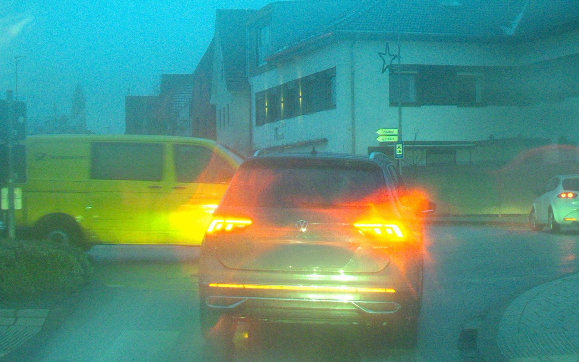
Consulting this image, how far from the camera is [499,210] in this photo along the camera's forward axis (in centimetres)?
4295

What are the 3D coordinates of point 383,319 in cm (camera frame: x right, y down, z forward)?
(71, 104, 882)

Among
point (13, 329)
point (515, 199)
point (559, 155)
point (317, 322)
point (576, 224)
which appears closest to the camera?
point (317, 322)

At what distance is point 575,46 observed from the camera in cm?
4611

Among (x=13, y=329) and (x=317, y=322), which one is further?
(x=13, y=329)

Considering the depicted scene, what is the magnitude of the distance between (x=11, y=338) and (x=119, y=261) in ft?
24.7

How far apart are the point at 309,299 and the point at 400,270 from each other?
731mm

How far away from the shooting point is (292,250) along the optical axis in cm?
893

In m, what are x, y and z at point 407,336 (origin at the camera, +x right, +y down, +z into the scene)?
(0.90, 1.18, 8.86)

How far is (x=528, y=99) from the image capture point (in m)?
49.7

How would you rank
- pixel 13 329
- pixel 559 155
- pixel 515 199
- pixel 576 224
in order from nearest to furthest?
pixel 13 329
pixel 576 224
pixel 515 199
pixel 559 155

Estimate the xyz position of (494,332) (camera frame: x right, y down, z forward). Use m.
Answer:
(1.94, 1.42, 10.95)

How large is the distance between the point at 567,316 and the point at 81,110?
29.3 ft

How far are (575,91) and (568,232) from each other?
19371 millimetres

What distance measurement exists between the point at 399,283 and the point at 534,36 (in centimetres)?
4116

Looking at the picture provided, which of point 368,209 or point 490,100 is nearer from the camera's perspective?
point 368,209

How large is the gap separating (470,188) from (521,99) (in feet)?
26.4

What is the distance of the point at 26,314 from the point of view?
35.4 feet

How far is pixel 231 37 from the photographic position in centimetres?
7174

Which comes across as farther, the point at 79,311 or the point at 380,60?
the point at 380,60

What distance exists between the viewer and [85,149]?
17.9 metres

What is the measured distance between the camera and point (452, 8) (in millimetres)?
51126

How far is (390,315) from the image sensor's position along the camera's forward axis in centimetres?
881
